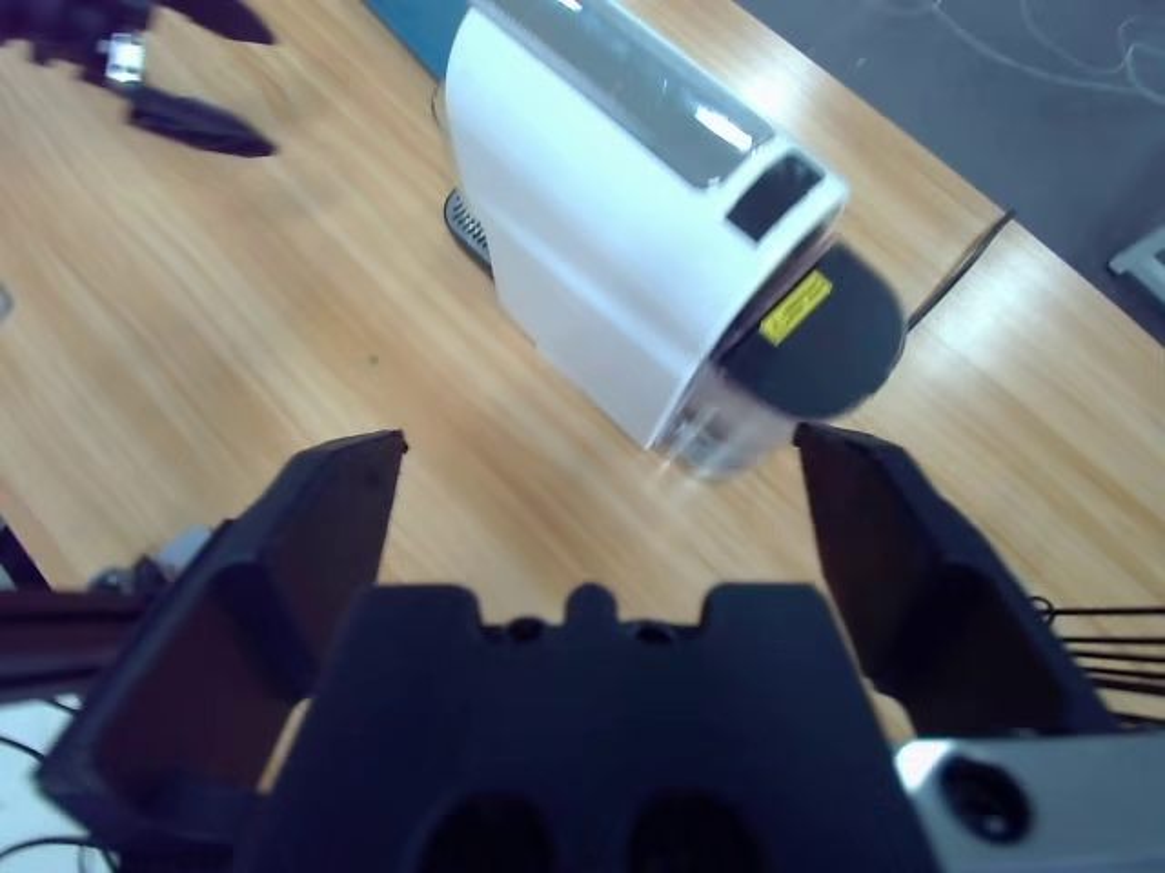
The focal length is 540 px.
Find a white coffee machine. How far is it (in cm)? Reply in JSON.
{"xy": [652, 219], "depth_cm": 24.2}
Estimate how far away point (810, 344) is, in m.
0.273
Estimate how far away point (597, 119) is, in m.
0.241
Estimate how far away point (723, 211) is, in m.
0.230
